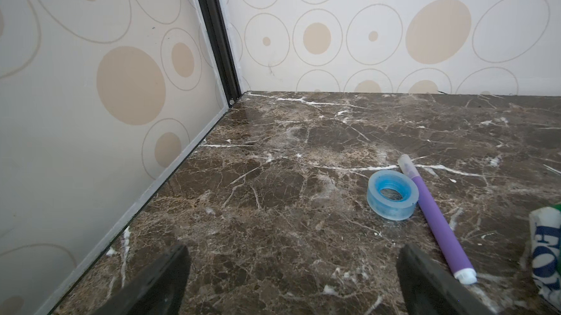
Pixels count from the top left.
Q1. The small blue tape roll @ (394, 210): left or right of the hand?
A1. right

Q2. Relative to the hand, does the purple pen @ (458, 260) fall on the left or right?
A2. right

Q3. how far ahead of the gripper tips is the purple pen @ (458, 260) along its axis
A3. 4.7 centimetres

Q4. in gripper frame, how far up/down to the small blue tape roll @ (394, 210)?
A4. 6.8 centimetres down

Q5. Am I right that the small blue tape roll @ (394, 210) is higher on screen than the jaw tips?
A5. yes

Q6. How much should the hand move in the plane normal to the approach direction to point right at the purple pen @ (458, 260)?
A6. 13.4 centimetres right and 7.3 centimetres down

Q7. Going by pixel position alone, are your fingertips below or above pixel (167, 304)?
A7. above

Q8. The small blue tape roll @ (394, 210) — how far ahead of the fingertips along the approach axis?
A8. 9.3 centimetres

